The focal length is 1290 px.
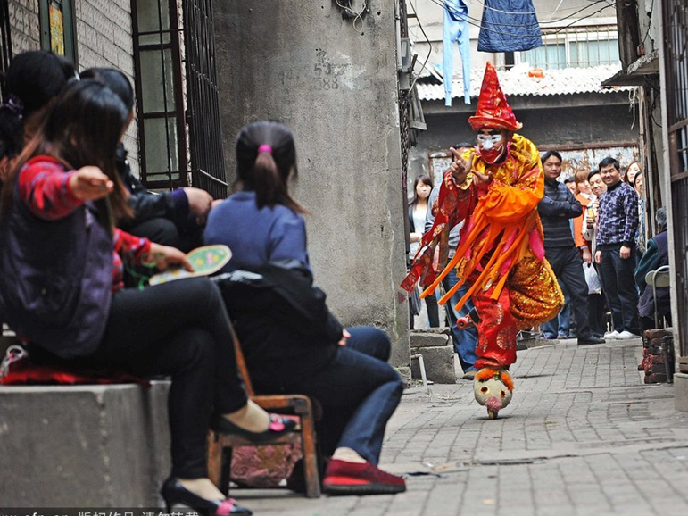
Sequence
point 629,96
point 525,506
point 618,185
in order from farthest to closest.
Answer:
1. point 629,96
2. point 618,185
3. point 525,506

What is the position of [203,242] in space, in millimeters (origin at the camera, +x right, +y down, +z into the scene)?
(-585, -65, 5373)

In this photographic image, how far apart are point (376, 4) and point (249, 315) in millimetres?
7221

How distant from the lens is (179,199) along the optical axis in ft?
18.0

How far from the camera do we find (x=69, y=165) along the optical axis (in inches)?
183

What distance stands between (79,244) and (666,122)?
18.0ft

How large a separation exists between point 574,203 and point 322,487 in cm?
1083

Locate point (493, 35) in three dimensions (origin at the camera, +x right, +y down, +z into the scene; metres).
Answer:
(2.30, -3.44, 19.92)

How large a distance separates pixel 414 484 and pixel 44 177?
2275 mm

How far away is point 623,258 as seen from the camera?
52.6 ft

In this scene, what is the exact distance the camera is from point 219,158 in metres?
11.5

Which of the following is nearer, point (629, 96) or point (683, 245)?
point (683, 245)

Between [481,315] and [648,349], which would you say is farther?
[648,349]

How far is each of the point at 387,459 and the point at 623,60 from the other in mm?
9543

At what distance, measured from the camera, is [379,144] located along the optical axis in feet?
39.0

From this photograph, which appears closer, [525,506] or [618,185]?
[525,506]

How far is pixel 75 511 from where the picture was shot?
4.51m

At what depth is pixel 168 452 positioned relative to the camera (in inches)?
203

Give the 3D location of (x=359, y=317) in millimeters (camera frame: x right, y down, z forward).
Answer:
(138, 540, 11774)

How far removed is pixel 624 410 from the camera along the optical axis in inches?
350

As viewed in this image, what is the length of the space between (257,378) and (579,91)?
20234 mm

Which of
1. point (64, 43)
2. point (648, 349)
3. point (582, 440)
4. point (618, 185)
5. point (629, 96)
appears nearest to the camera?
point (582, 440)

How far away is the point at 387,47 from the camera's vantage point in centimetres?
1194
